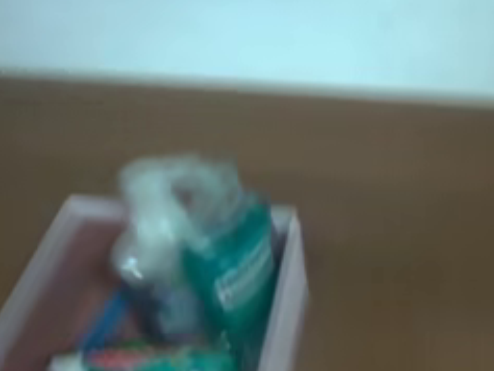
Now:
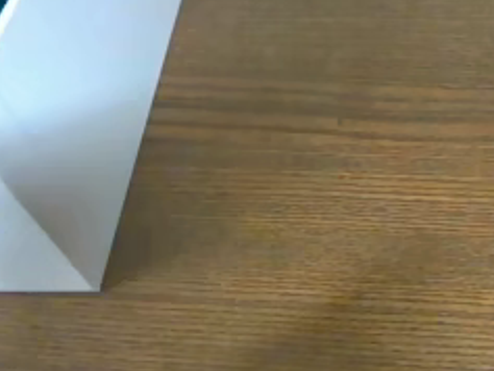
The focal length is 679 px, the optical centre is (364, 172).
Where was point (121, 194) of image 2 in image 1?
out of view
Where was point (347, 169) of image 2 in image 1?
out of view
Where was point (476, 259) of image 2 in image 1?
out of view
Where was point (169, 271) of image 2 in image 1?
out of view
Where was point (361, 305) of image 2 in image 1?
out of view
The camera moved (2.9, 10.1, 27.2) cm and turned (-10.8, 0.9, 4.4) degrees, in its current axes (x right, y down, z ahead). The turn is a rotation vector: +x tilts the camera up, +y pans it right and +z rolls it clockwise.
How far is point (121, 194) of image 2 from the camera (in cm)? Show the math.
Same point in image 1: out of view, so can't triangulate
Depth by eye ≈ 25.1 cm
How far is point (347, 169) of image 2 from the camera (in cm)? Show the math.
Same point in image 1: out of view, so can't triangulate
Depth by eye ≈ 25.5 cm
